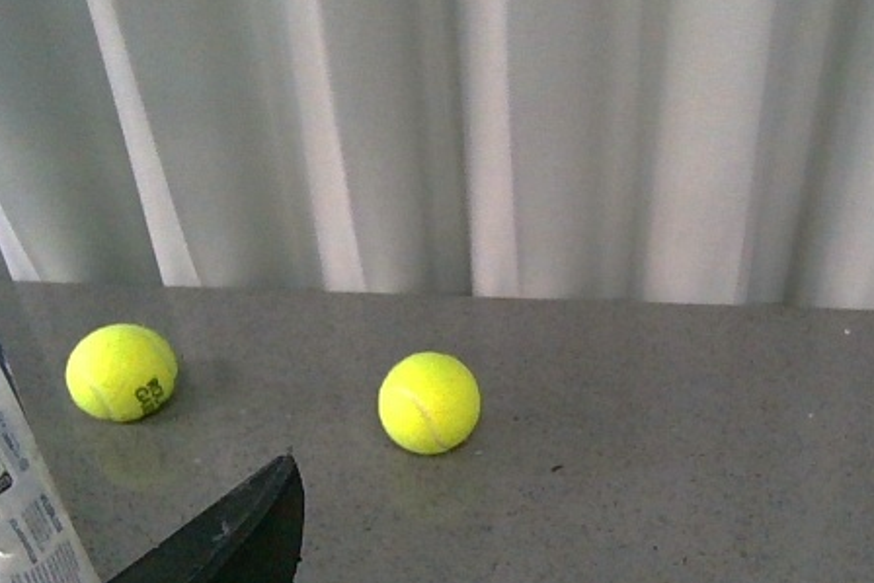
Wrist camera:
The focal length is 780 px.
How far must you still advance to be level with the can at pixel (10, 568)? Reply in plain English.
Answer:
The can at pixel (10, 568) is 0.122 m ahead.
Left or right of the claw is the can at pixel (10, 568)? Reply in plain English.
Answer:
The can at pixel (10, 568)? left.
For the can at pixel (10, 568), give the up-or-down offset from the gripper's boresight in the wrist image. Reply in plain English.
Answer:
0.156 m down in the tool frame.
